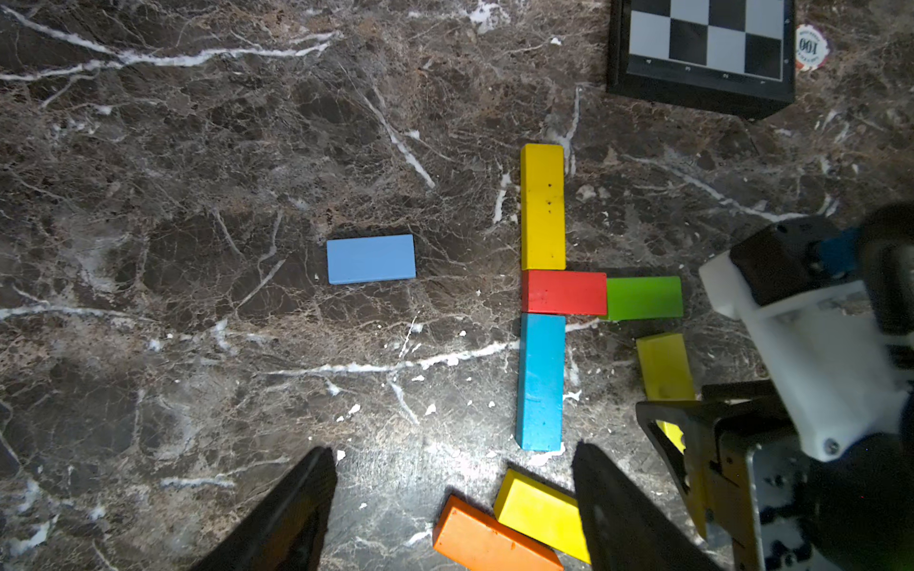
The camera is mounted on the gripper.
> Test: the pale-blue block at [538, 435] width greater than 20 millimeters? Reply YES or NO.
YES
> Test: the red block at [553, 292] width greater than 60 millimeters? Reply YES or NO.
NO
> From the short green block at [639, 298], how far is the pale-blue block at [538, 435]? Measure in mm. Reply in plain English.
The short green block at [639, 298] and the pale-blue block at [538, 435] sit about 120 millimeters from each other.
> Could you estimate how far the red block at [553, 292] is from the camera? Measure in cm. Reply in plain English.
The camera is separated from the red block at [553, 292] by 23.4 centimeters.
